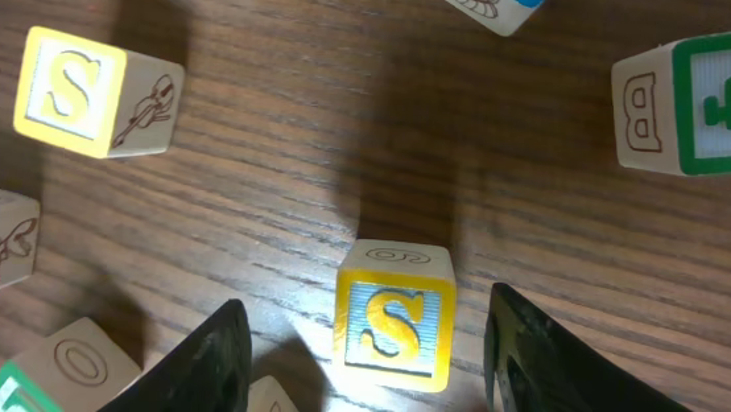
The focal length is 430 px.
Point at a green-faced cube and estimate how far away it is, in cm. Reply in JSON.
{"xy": [696, 89], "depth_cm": 9.4}
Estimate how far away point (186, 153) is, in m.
0.144
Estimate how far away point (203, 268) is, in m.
0.147
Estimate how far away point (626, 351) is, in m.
0.130
